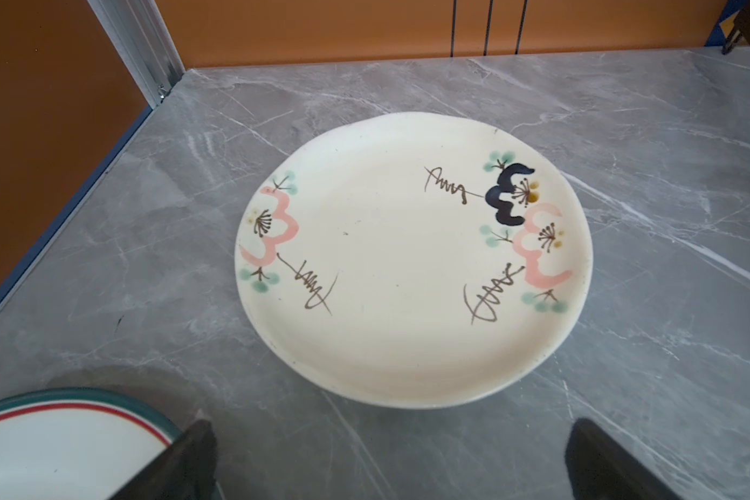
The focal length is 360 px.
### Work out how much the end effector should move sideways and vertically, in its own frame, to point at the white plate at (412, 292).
right: 0.4 in, down: 1.0 in

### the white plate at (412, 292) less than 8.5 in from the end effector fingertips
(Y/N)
Y

